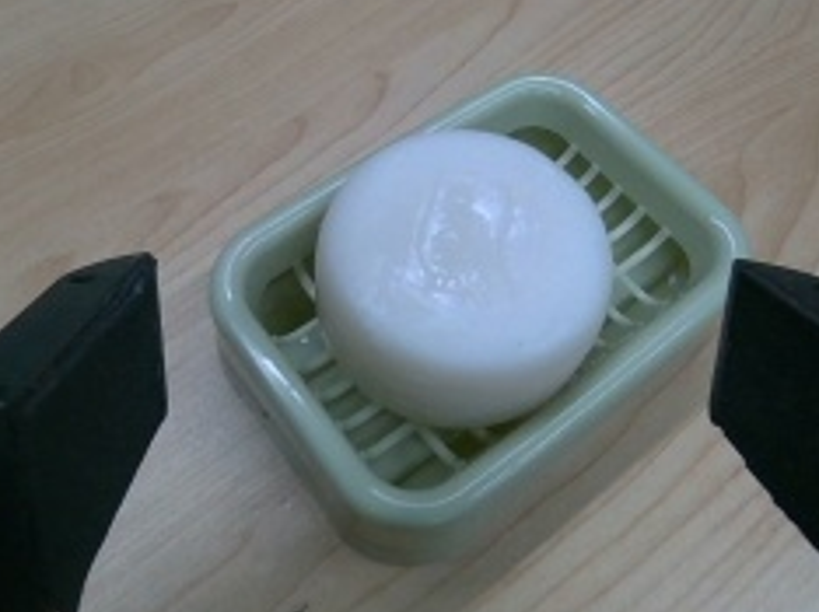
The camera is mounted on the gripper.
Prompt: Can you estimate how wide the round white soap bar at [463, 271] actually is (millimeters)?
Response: 62

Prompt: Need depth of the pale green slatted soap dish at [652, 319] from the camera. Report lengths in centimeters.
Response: 18.0

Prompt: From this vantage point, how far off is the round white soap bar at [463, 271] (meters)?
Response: 0.157

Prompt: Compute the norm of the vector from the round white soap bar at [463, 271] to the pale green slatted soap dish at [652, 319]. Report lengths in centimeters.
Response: 5.4

